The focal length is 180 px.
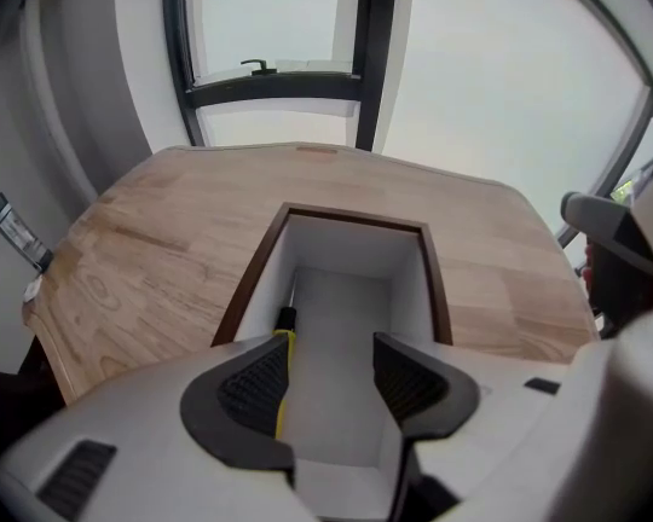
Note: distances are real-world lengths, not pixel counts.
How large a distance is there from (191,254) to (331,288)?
20.6cm

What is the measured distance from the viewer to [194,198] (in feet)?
1.01

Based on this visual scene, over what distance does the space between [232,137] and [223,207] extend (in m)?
0.84

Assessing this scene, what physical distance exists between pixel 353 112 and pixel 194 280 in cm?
80.8

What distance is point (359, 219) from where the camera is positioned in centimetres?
14.3

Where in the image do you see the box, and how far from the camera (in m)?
(421, 254), 0.128 m

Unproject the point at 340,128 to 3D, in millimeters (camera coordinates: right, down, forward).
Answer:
(62, -599, 704)

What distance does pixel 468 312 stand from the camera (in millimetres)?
191

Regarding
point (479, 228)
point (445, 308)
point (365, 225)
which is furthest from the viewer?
point (479, 228)

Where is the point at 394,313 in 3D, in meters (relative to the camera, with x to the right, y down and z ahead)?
(0.068, 0.054, 0.176)

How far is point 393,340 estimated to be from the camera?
0.08 meters

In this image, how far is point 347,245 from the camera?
0.553 ft

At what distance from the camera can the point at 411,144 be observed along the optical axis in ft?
2.33

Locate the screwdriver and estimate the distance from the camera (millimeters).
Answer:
(284, 326), 163 millimeters

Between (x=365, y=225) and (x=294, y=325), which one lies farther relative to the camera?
(x=294, y=325)

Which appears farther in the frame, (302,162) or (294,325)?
(302,162)

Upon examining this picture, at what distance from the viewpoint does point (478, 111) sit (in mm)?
496

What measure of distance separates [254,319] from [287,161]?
405 millimetres

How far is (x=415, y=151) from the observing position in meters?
0.74
